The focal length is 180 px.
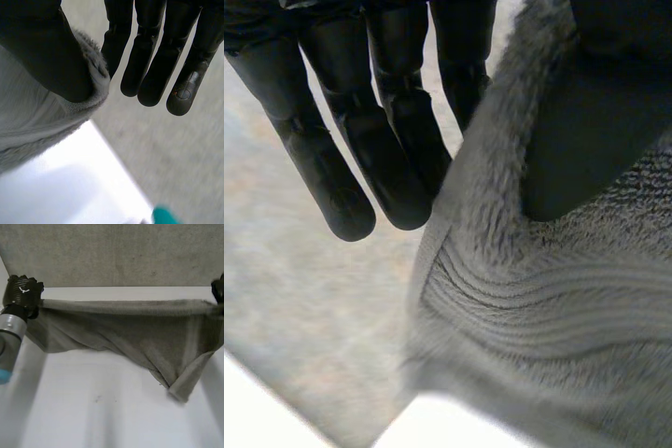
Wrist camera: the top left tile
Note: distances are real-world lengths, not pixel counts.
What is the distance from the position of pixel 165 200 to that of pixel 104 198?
277 millimetres

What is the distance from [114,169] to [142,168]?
0.117 metres

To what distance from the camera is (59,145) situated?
53.7 cm

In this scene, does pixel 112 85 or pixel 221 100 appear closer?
pixel 221 100

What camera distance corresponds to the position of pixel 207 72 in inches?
24.10

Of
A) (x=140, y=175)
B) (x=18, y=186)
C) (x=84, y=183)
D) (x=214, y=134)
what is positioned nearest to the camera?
(x=18, y=186)

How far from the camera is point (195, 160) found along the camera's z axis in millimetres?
634

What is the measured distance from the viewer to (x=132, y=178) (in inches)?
28.79

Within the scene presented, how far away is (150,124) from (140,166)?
0.171 meters

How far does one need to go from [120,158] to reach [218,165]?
0.361 m

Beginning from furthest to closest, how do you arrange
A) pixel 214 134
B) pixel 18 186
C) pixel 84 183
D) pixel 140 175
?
pixel 140 175
pixel 214 134
pixel 84 183
pixel 18 186

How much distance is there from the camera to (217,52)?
1.963ft

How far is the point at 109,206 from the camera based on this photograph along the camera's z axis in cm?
52.4

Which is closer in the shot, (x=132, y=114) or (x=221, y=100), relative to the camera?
(x=221, y=100)

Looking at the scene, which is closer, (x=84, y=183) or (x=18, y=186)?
(x=18, y=186)

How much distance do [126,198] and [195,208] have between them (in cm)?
25.6

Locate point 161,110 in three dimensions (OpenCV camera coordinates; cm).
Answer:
(18.5, -0.4, 68.0)

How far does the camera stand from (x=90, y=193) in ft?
1.648

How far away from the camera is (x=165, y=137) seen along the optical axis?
0.675 metres

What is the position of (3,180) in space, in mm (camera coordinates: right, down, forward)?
(-204, 129, 357)

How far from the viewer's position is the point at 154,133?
2.270 ft

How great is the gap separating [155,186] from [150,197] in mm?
48

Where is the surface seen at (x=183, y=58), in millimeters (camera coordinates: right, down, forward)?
(255, -192, 642)
